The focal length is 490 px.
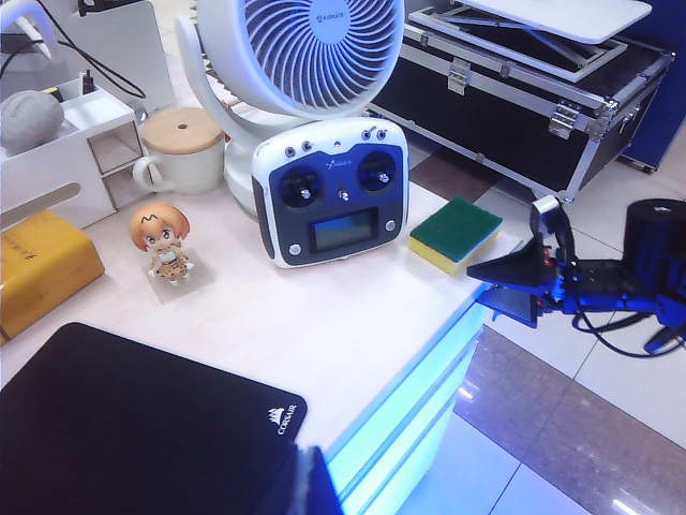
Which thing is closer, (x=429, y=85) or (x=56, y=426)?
(x=56, y=426)

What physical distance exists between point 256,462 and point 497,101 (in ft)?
5.33

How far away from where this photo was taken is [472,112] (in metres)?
1.84

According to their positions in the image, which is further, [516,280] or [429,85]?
[429,85]

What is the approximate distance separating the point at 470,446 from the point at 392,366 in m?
0.86

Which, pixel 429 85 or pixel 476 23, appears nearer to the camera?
pixel 476 23

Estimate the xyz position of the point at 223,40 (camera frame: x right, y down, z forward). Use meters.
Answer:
(-0.121, -0.206, 0.460)

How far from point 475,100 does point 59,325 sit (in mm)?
1632

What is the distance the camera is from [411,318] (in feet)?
1.74

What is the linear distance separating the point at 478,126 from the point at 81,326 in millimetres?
1648

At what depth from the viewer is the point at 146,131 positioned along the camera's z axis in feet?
2.05

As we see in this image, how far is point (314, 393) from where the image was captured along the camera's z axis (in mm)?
465

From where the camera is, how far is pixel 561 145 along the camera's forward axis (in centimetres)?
164.6

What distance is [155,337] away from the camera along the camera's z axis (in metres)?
0.51

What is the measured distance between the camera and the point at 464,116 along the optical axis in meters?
1.88

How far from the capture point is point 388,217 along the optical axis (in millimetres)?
568

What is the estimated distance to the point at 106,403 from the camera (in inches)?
17.63

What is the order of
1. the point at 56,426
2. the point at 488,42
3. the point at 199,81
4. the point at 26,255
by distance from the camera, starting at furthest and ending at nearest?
the point at 488,42 > the point at 199,81 > the point at 26,255 > the point at 56,426

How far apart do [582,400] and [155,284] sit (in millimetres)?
1206

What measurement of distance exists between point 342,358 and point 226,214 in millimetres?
270

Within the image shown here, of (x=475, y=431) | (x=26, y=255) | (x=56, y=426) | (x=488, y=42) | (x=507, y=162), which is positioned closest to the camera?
(x=56, y=426)

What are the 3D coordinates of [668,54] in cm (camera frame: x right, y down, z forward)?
(113.0, -73.2, 174.0)

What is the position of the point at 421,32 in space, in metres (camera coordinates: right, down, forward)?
(0.259, -0.842, 1.820)
